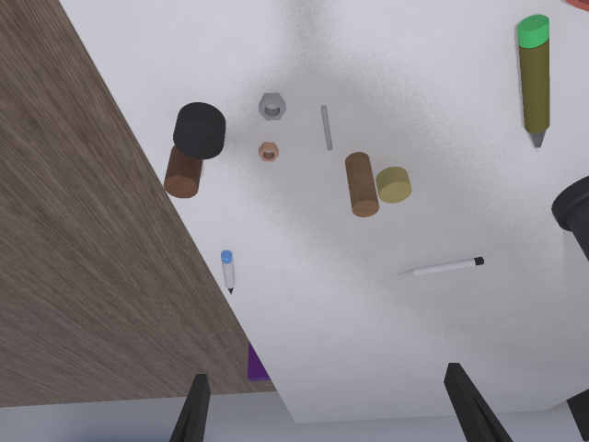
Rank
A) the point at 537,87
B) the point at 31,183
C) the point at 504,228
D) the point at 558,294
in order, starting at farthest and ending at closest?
the point at 31,183 → the point at 558,294 → the point at 504,228 → the point at 537,87

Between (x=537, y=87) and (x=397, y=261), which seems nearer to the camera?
(x=537, y=87)

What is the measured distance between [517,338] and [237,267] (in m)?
0.610

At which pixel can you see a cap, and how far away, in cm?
(200, 131), 30.9 cm

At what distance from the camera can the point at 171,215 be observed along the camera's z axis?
1.826 m

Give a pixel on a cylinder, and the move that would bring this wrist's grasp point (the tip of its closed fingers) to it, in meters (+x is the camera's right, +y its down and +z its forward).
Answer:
[361, 185], offset (0.048, -0.078, 0.225)

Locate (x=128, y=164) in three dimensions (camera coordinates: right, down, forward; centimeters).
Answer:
(-66.4, -22.6, 155.8)

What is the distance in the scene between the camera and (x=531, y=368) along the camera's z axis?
962mm

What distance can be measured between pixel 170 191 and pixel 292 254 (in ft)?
0.685

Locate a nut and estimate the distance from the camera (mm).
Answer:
(271, 112), 321 mm

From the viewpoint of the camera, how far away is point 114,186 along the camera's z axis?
65.31 inches

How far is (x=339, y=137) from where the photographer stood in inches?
13.82

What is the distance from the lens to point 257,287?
577 mm

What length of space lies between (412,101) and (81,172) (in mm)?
1595

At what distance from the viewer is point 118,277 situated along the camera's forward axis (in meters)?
2.282

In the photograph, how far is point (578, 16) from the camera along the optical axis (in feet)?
0.885

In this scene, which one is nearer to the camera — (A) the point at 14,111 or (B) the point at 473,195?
(B) the point at 473,195

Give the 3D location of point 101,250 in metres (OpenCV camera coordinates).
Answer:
(-1.011, 0.152, 2.044)

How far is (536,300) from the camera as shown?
64.3 centimetres

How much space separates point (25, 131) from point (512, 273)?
62.79 inches

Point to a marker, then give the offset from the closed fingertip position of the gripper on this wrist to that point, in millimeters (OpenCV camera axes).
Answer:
[535,75], offset (167, -153, 170)
